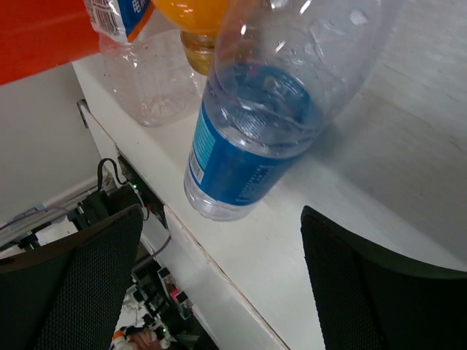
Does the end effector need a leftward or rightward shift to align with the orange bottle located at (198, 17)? left
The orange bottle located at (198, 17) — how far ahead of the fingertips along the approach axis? around 0.06 m
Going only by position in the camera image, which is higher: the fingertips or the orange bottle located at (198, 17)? the orange bottle located at (198, 17)
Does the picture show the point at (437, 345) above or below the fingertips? below
